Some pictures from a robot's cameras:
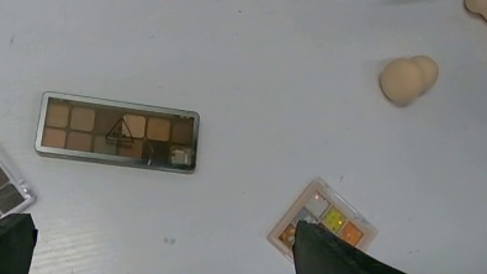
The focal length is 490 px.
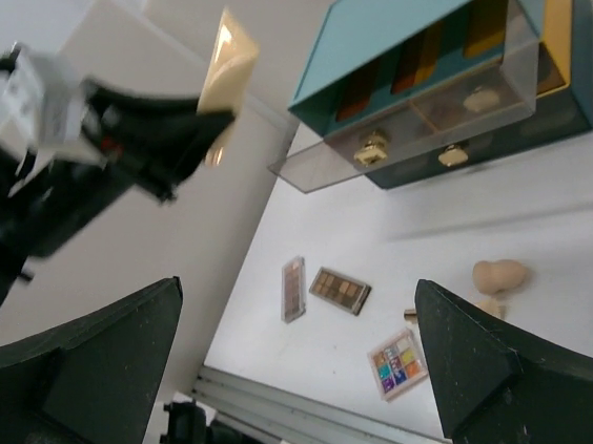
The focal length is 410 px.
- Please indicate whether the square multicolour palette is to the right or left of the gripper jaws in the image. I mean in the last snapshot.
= right
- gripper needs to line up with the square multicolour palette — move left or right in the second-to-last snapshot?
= right
